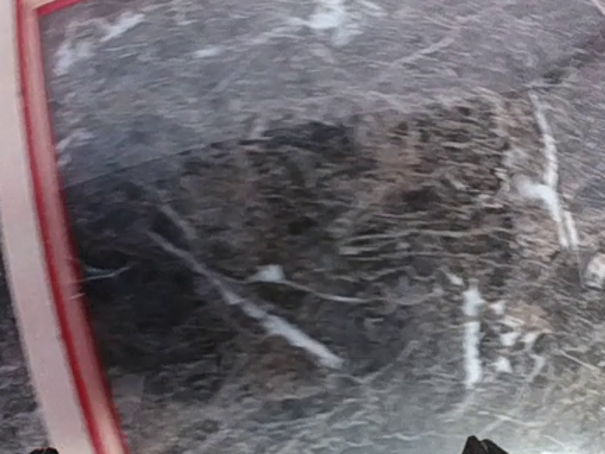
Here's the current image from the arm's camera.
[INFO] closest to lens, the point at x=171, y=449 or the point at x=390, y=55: the point at x=171, y=449
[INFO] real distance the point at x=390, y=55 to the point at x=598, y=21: 0.13 meters
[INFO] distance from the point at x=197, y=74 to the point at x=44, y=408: 0.14 meters
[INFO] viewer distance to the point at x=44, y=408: 0.14 meters
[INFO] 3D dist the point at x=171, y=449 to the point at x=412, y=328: 0.10 meters
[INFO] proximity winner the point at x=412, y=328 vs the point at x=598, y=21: the point at x=412, y=328
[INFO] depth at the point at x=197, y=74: 0.18 meters
